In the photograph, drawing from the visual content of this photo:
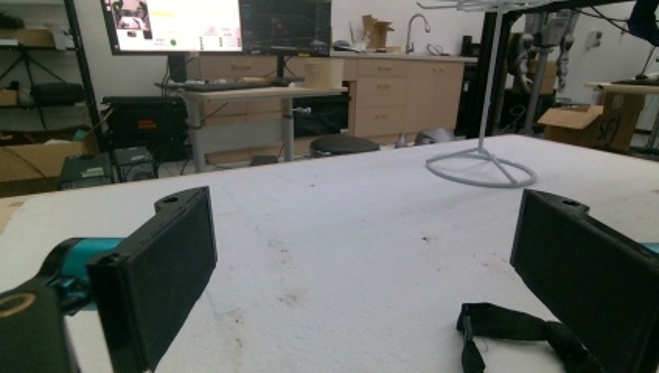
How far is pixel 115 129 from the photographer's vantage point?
233.2 cm

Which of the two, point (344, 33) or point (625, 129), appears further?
point (344, 33)

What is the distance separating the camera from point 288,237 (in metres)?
0.276

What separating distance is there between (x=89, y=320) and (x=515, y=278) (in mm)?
261

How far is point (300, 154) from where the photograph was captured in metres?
2.910

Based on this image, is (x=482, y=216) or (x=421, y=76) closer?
(x=482, y=216)

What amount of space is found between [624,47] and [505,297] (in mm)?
4669

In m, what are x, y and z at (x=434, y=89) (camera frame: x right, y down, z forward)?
(1.010, -0.939, 3.255)

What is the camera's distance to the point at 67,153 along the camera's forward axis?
6.383ft

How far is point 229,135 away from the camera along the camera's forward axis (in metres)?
1.888

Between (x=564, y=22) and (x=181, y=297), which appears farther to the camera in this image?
(x=564, y=22)

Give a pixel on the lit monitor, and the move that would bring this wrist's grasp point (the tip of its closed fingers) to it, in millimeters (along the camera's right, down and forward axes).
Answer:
(174, 22), offset (-697, -736, 1374)

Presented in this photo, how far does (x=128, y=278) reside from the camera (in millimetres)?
56

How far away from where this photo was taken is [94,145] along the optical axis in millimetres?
2169

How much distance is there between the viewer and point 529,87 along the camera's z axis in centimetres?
331.3

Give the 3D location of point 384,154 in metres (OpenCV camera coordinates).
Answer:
(0.084, -0.049, 0.520)

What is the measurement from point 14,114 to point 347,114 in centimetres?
241.0

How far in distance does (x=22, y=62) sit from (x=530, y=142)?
3.173m
